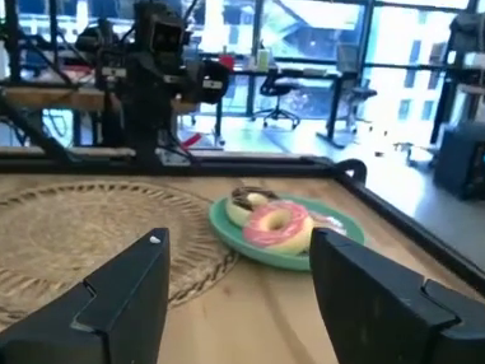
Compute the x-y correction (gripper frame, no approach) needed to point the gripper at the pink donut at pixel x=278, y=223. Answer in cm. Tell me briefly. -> It's 7.2cm to the right and 16.9cm down.
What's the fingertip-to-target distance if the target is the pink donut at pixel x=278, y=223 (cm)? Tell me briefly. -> 40.2cm in a straight line.
